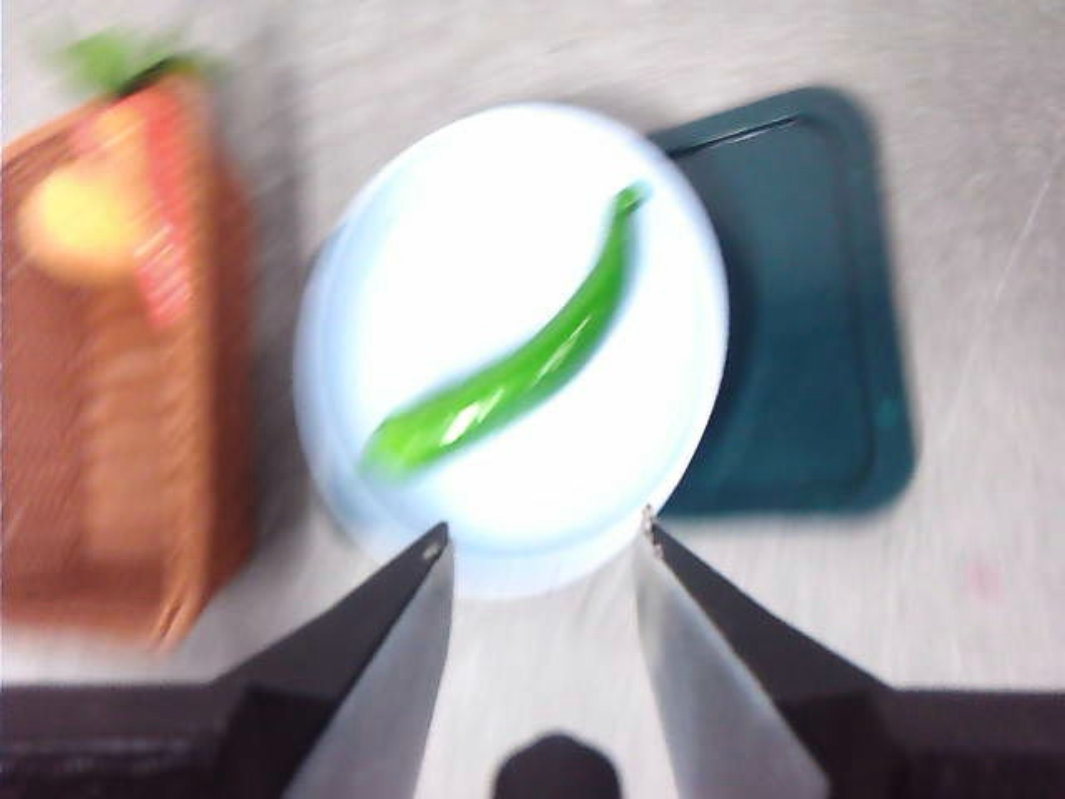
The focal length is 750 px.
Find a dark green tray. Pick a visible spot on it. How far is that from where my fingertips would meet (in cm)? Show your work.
Where the fingertips would meet: pixel (551, 577), depth ≈ 12.3 cm
Dark green tray: pixel (807, 431), depth ≈ 27.0 cm
Forward = object depth - fingertip depth = 27.0 - 12.3 = 14.7 cm
Right of the fingertips ≈ 9.3 cm
Down from the fingertips ≈ -1.7 cm
Total distance = sqrt(forward^2 + right^2 + down^2) = sqrt(14.7^2 + 9.3^2 + (-1.7)^2) = 17.5 cm
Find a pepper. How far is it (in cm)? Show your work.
Location: (490, 398)
Edges: (396, 478), (629, 251)
Size in the image = sqrt((629 - 396)^2 + (478 - 251)^2) = 325 px
True size ≈ 13.8 cm
Depth = focal length * true size / size in the image = 750 * 13.8 / 325 = 31.8 cm
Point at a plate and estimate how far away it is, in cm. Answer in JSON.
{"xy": [471, 237], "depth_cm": 33.9}
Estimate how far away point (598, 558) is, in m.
0.283
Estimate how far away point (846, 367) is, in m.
0.265
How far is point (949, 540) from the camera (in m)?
0.250
